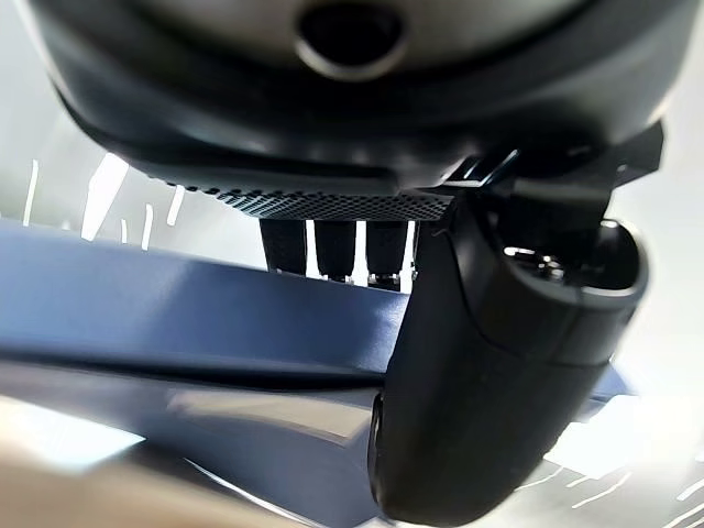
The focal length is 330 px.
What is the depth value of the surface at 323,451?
About 120 millimetres
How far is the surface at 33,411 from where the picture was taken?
About 121 millimetres
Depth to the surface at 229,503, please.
About 140 millimetres
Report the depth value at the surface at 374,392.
About 95 millimetres
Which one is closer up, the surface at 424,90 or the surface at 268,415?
The surface at 424,90
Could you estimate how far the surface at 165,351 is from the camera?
About 90 millimetres
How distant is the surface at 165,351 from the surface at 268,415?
About 36 millimetres
